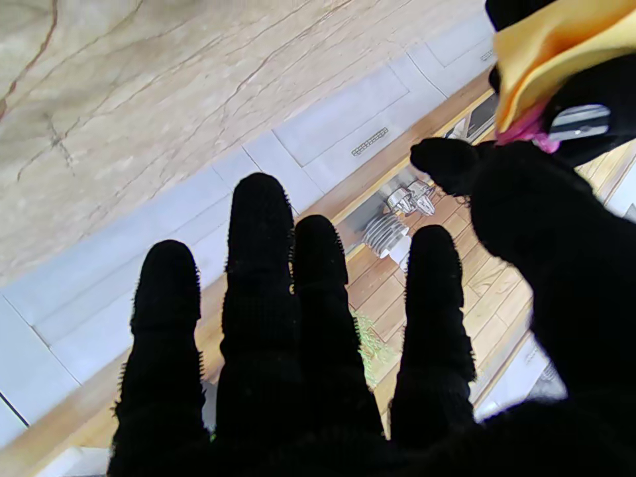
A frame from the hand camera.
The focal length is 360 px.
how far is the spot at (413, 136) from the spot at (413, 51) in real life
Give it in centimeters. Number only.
17.3
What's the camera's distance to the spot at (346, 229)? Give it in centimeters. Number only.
49.2
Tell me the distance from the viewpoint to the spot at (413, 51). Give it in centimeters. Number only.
62.3
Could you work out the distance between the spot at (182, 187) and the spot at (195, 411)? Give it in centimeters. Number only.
38.4
